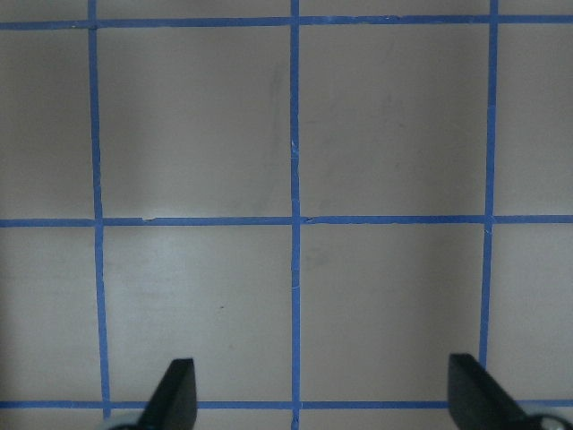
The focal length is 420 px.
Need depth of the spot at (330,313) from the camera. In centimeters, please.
52.4 cm
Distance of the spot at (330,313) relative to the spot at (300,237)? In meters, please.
0.104 m
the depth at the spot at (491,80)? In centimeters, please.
49.8 cm
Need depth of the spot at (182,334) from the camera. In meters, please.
0.528 m
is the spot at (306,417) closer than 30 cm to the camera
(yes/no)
No
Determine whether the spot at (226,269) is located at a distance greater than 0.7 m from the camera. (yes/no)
No
